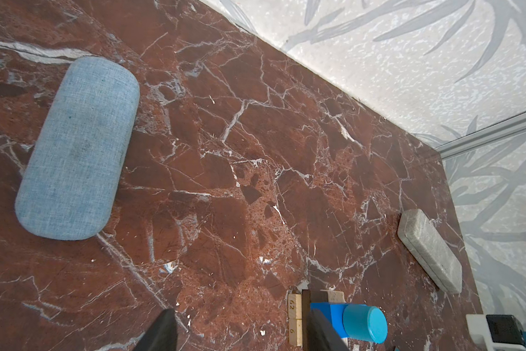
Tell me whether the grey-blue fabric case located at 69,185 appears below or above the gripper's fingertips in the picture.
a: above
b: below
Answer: a
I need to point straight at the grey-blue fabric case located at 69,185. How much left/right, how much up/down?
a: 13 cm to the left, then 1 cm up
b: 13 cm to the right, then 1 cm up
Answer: a
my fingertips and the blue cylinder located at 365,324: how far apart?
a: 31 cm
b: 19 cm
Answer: b
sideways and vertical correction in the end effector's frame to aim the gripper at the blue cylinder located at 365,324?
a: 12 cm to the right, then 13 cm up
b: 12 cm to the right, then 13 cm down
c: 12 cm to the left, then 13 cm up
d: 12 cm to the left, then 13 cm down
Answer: b
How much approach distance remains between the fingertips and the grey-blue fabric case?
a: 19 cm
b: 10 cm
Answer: b
